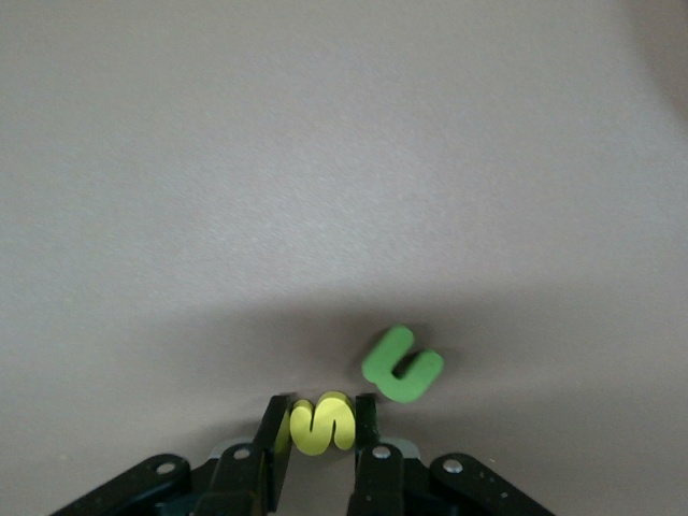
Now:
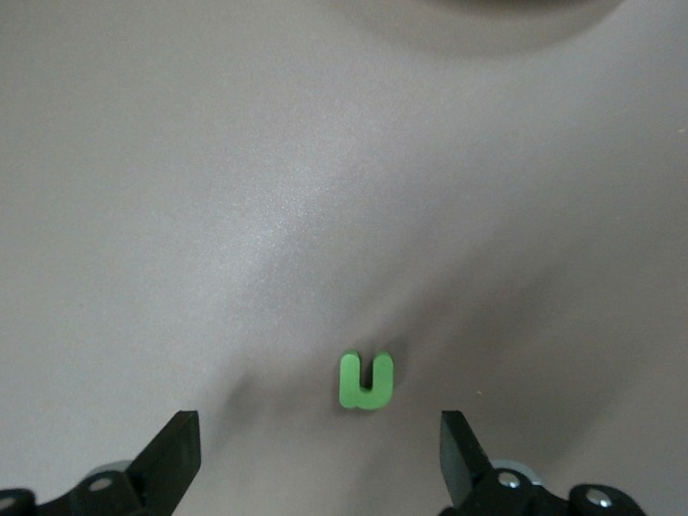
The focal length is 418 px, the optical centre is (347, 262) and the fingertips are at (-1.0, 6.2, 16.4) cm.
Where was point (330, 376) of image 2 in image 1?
[369, 336]
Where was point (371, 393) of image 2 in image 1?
[398, 382]
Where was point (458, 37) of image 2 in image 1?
out of view
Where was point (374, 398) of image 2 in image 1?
[399, 389]
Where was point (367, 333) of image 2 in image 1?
[431, 323]
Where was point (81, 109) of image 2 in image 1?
out of view
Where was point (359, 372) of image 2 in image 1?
[403, 353]
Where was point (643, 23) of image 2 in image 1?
out of view
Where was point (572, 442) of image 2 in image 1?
out of view
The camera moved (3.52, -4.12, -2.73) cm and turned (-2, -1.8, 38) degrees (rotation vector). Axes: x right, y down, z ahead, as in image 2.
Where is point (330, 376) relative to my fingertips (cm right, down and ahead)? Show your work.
Same point in image 1: (369, 336)
Lens distortion: small
With the camera's turn undone = (369, 336) rotated by (2, 1.8, -38) degrees = (417, 289)
Parallax in x = 417 - 330 = 87 px
Pixels from centre = 417 - 347 = 70 px
Depth = (focal length * move right - pixels from centre * move ahead) / parallax = (418 * 3.52 - 70 * (-2.73)) / 87 = (1471.36 - (-191.1)) / 87 = 1662.46 / 87 = 19.1 cm
Right of the camera = (x - centre x) * depth / focal length = (330 - 347) * 19.1 / 418 = -0.8 cm
Down from the camera = (y - centre y) * depth / focal length = (376 - 262) * 19.1 / 418 = 5.2 cm
Offset = (right, down, depth) - fingertips = (-0.8, 5.2, 19.1) - (-1.0, 6.2, 16.4) = (0.2, -1.0, 2.7) cm
Between the fingers? no
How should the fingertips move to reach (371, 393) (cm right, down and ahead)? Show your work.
Same point in image 1: (398, 382)
Lens distortion: small
With the camera's turn undone = (398, 382) rotated by (2, 1.8, -38) degrees = (469, 307)
Parallax in x = 469 - 371 = 98 px
Pixels from centre = 469 - 347 = 122 px
Depth = (focal length * move right - pixels from centre * move ahead) / parallax = (418 * 3.52 - 122 * (-2.73)) / 98 = (1471.36 - (-333.06)) / 98 = 1804.42 / 98 = 18.4 cm
Right of the camera = (x - centre x) * depth / focal length = (371 - 347) * 18.4 / 418 = 1.1 cm
Down from the camera = (y - centre y) * depth / focal length = (393 - 262) * 18.4 / 418 = 5.8 cm
Offset = (right, down, depth) - fingertips = (1.1, 5.8, 18.4) - (-1.0, 6.2, 16.4) = (2.1, -0.4, 2.0) cm
Between the fingers? no
